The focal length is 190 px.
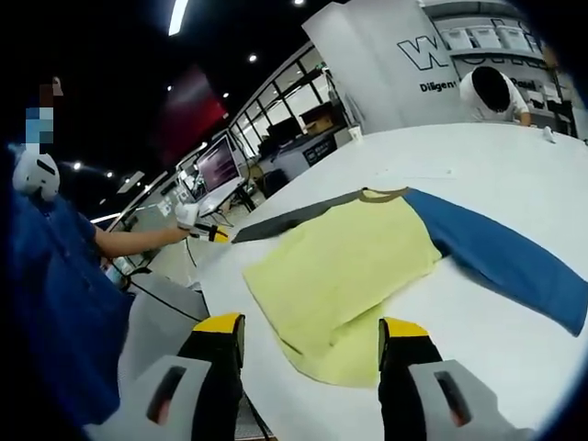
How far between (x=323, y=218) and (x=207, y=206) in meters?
0.64

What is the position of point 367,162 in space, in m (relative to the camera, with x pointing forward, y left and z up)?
(0.675, -0.243, 0.257)

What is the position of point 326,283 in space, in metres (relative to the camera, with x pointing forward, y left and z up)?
(0.301, -0.038, -0.086)

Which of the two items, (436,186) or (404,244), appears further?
(436,186)

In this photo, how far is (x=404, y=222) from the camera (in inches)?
12.58

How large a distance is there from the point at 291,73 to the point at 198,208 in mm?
4034

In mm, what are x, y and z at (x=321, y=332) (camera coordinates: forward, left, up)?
(231, -24, -136)

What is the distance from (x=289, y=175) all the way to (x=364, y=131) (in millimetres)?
1312

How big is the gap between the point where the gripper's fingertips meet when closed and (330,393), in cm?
13.3

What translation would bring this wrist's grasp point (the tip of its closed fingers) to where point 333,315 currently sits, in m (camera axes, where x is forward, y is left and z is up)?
(0.116, -0.031, -0.062)

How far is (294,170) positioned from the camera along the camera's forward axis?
2502mm

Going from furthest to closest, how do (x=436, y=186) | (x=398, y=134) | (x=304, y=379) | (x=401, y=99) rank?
(x=401, y=99) → (x=398, y=134) → (x=436, y=186) → (x=304, y=379)

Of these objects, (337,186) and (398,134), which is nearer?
(337,186)

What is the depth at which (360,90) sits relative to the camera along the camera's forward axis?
2.11 metres

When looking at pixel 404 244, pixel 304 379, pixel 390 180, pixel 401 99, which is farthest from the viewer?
pixel 401 99

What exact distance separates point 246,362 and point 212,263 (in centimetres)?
43.3

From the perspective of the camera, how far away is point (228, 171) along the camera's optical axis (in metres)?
0.90

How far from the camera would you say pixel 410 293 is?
0.706ft

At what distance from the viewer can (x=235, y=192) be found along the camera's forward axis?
32.56 inches

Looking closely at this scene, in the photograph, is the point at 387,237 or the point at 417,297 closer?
the point at 417,297

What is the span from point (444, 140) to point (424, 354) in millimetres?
779

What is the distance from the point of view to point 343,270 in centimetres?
30.7

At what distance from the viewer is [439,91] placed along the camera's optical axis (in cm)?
147.4

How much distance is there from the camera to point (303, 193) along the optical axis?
70.6 cm

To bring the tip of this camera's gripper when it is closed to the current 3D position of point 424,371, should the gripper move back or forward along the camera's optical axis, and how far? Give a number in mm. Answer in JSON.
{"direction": "back", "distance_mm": 81}

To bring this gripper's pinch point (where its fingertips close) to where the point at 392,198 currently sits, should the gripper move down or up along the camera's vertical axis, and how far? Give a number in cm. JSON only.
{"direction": "up", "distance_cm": 12.4}

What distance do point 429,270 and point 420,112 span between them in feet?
8.72
